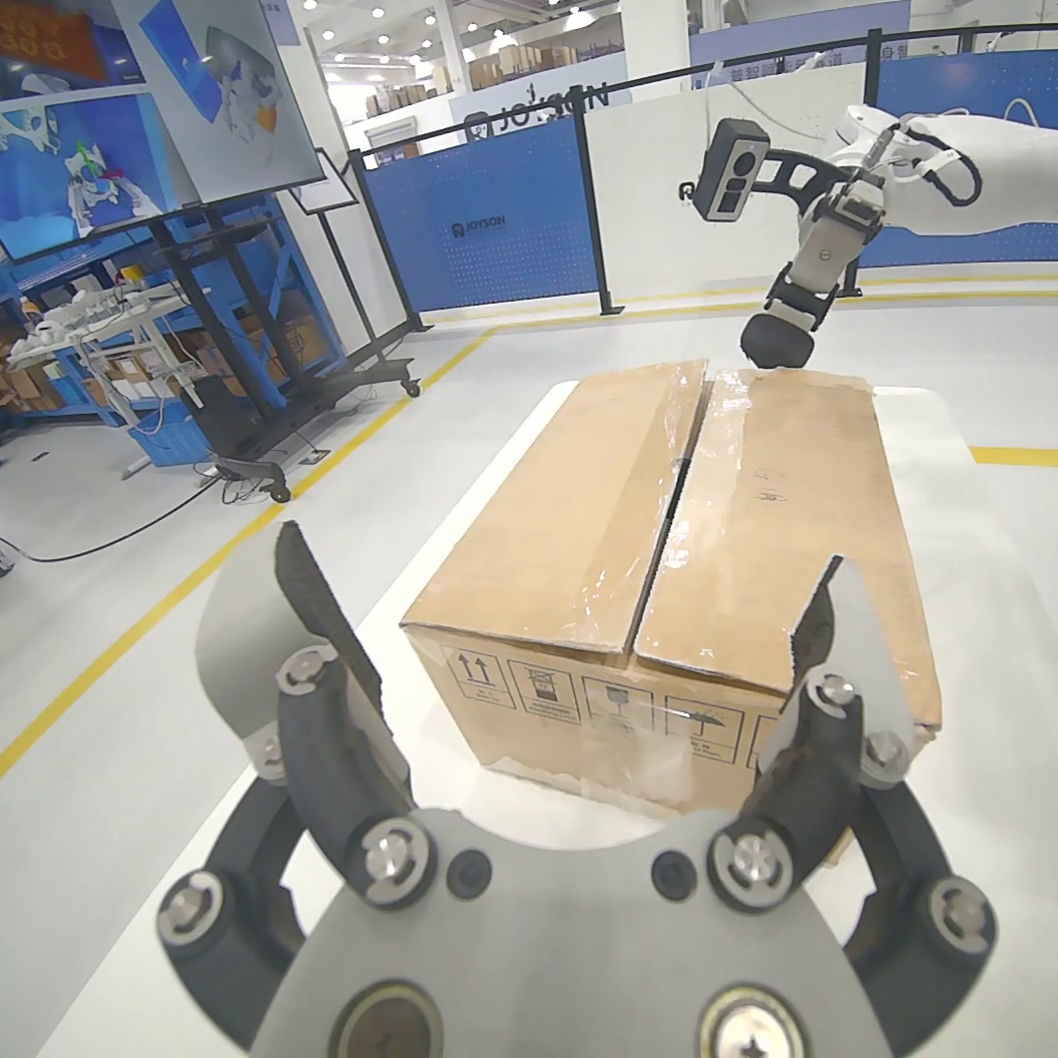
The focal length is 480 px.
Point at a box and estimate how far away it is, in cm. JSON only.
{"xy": [604, 629], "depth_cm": 22.5}
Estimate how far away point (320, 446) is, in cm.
231.3
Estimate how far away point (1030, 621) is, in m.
0.360
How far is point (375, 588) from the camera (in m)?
1.457
